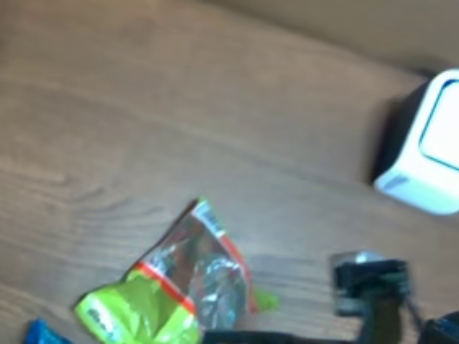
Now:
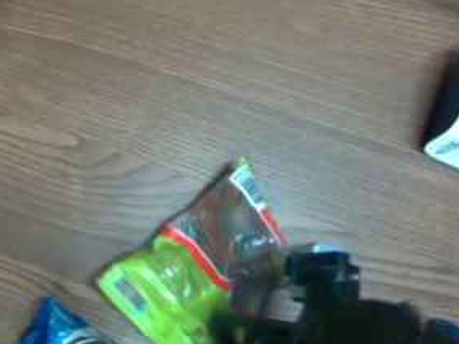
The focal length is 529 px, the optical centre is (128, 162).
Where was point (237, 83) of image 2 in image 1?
[208, 127]
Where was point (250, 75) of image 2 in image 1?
[219, 120]
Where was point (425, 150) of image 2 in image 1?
[374, 185]
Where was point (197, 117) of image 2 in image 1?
[172, 157]
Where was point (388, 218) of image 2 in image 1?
[345, 246]
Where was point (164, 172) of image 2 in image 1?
[143, 206]
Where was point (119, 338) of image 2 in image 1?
out of view
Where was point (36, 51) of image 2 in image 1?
[28, 97]
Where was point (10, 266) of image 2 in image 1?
[1, 293]
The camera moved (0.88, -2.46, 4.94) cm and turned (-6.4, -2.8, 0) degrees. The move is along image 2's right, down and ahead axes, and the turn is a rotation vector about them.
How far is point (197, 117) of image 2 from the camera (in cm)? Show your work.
Match in image 1: (172, 157)
Lens distortion: small
With the camera's turn undone = (172, 157) rotated by (6.4, 2.8, 0) degrees = (199, 97)
Shift in y = 97 - 117 = -20 px
Pixels from centre = 97 - 162 = -65 px
Depth = (focal length * move down - pixels from centre * move ahead) / shift = (529 * (-2.46) - (-65) * 4.94) / (-20) = (-1301.34 - (-321.1)) / (-20) = -980.24 / (-20) = 49.0 cm
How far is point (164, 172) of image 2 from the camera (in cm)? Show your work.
Match in image 1: (143, 206)
Lens distortion: small
With the camera's turn undone = (143, 206) rotated by (6.4, 2.8, 0) degrees = (169, 147)
Shift in y = 147 - 172 = -25 px
Pixels from centre = 147 - 162 = -15 px
Depth = (focal length * move down - pixels from centre * move ahead) / shift = (529 * (-2.46) - (-15) * 4.94) / (-25) = (-1301.34 - (-74.1)) / (-25) = -1227.24 / (-25) = 49.1 cm
